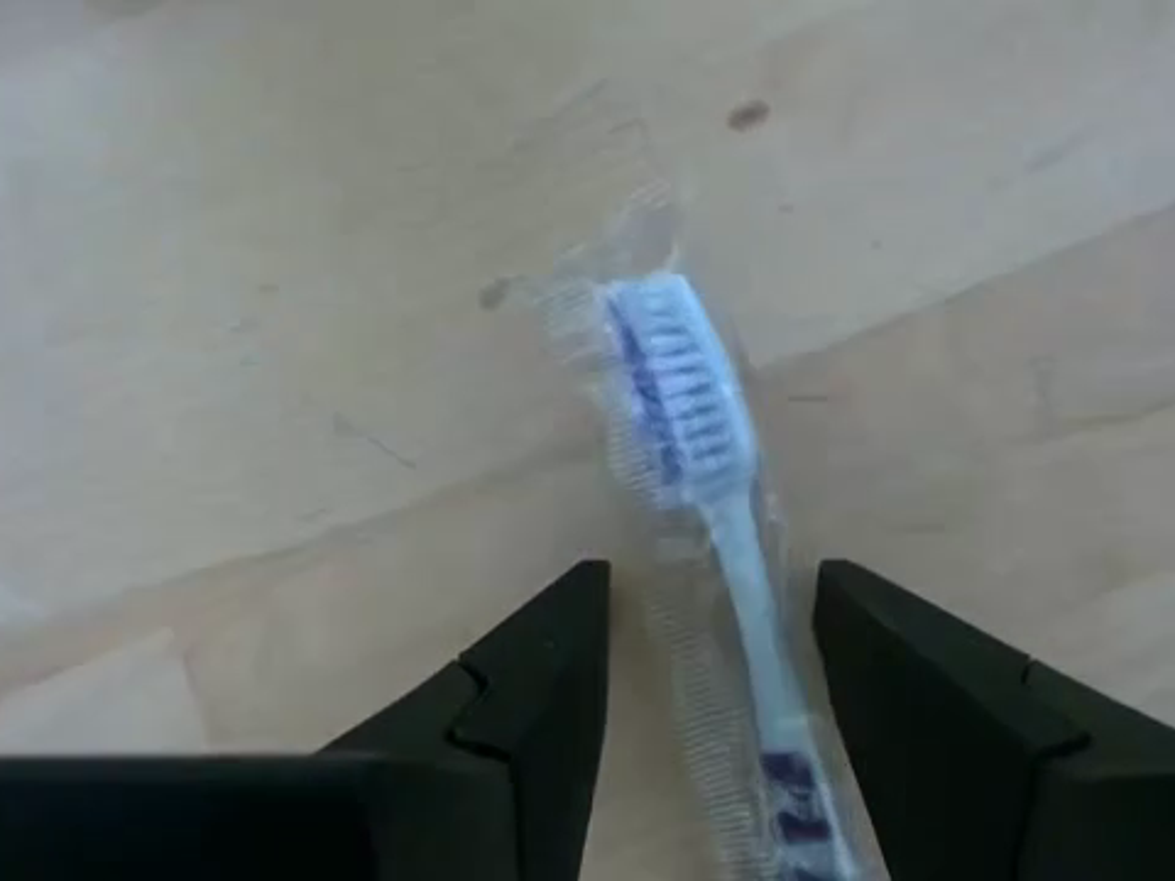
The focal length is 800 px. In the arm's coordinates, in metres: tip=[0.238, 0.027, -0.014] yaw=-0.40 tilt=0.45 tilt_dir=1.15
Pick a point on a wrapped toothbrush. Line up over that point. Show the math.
Wrapped toothbrush: pixel (703, 490)
Going straight down, the gripper lands at: (711, 586)
Gap right in the picture ≈ -0.002 m
Gap up in the picture ≈ 0.012 m
Picture right, in the arm's axes = (cos(yaw), sin(yaw)) = (cos(-0.40), sin(-0.40)) = (0.921, -0.389)
Picture up, in the arm's axes = (-sin(yaw), cos(yaw)) = (0.389, 0.921)
Move = gap right × picture right + gap up × picture up = -0.002 × (0.921, -0.389) + 0.012 × (0.389, 0.921) = (0.003, 0.012) m
New position = tip + move = (0.238, 0.027) + (0.003, 0.012) = (0.241, 0.039) m
Distance to move = √(0.003² + 0.012²) = 0.012 m
Already lined up (within 0.02 m)? 0.012 < 0.02, so yes
